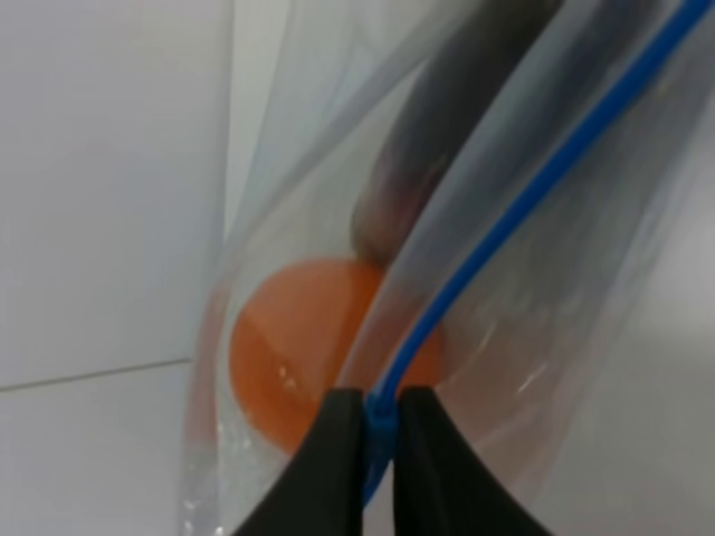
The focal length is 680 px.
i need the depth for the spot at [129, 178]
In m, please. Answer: 0.38 m
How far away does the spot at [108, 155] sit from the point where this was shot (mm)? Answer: 374 mm
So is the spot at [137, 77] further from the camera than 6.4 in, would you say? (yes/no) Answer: yes
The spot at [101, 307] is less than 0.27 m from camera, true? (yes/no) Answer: no
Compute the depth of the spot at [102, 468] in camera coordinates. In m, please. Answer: 0.45 m
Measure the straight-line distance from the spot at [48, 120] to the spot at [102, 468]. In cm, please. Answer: 23 cm
